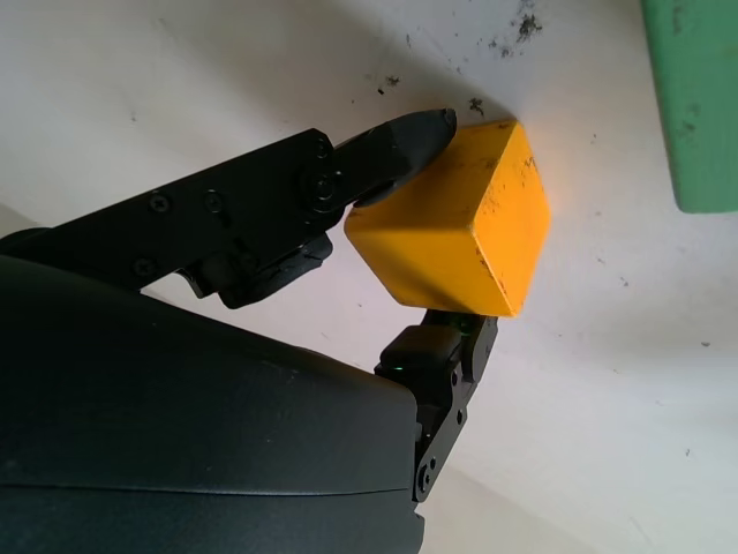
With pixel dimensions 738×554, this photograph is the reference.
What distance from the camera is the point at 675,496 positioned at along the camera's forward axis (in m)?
0.347

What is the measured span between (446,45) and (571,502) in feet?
1.726

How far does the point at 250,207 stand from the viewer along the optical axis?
0.085 metres

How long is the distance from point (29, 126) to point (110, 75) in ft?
0.489

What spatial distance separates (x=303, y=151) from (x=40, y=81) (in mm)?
264

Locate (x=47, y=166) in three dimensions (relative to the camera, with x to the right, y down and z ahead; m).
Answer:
(-0.274, -0.092, 0.372)

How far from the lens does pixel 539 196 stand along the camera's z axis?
0.509 ft

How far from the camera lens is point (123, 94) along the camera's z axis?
9.11 inches

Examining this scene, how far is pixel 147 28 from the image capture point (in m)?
0.186

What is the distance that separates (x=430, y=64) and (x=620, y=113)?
0.058m

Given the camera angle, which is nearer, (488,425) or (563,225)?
(563,225)

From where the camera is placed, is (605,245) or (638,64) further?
(605,245)

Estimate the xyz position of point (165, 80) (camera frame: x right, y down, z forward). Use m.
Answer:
(-0.098, -0.091, 0.207)

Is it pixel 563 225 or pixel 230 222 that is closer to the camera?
pixel 230 222

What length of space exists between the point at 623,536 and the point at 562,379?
0.376m

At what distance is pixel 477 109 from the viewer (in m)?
0.148

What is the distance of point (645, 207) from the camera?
0.149m

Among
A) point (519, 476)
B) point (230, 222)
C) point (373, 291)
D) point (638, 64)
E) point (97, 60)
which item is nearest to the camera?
point (230, 222)

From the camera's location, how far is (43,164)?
371 mm

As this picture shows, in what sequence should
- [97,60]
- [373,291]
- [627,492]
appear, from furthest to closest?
[627,492], [373,291], [97,60]

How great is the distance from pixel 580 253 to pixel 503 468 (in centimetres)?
40.7

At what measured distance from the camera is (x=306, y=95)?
0.177 meters

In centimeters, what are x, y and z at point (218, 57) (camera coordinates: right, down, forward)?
(-6.4, -8.8, 18.0)
